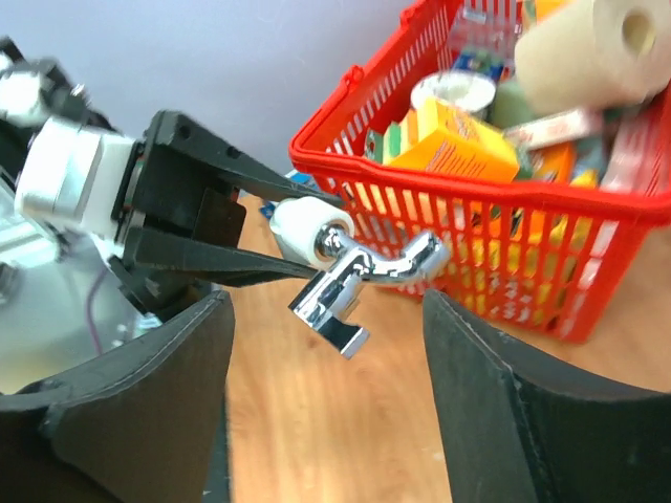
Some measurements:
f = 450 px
Input: How much distance lies between point (191,459) and point (418,468), point to point (inches)?
Output: 15 inches
Input: Point (421,239) and point (491,234): which one is nearer to the camera?
Output: point (421,239)
Input: Point (191,459) — depth (inches)?
Output: 4 inches
